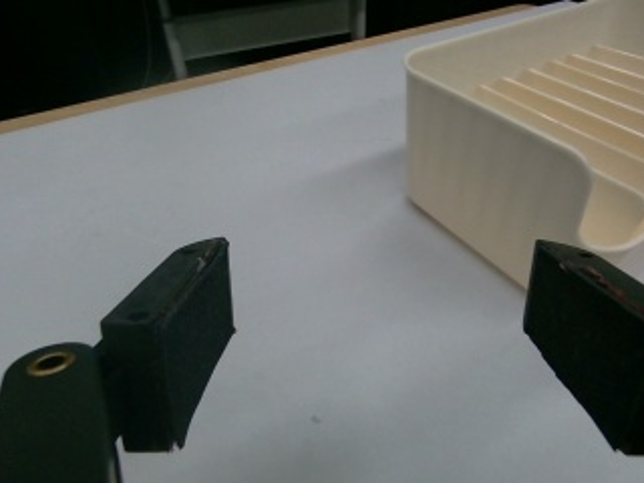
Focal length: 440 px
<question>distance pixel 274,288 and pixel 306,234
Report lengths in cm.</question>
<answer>4.6 centimeters</answer>
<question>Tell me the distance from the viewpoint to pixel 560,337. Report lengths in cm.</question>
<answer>8.9 centimeters</answer>
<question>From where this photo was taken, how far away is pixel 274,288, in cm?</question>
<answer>24.0 centimeters</answer>
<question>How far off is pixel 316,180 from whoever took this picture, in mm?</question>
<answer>314 millimeters</answer>
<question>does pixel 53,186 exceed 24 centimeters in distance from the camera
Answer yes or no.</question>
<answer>yes</answer>
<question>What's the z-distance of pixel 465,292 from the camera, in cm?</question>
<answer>23.3 centimeters</answer>
